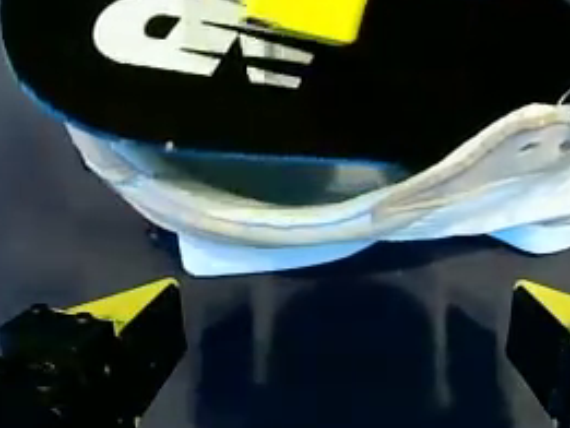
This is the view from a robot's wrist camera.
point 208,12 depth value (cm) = 8
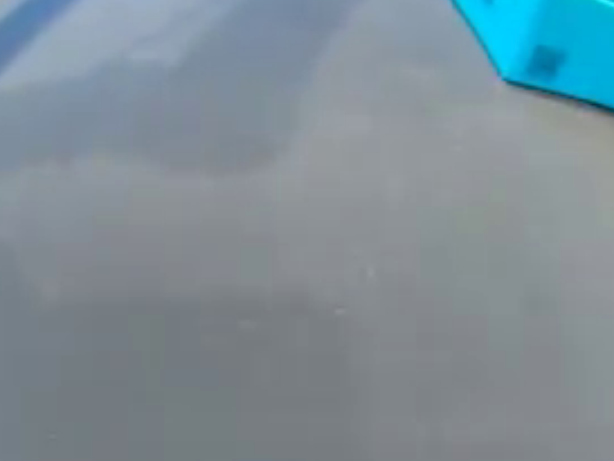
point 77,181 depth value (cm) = 35
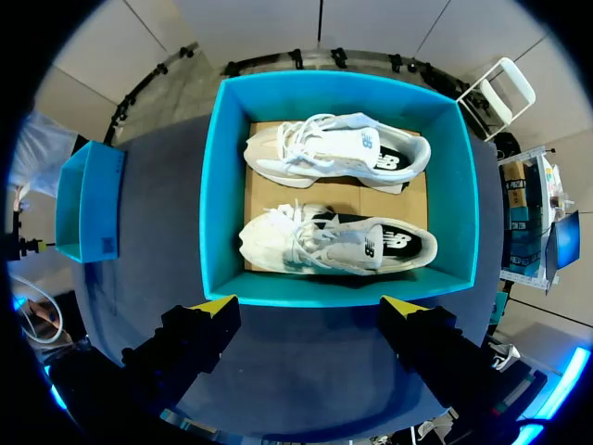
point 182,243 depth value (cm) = 34
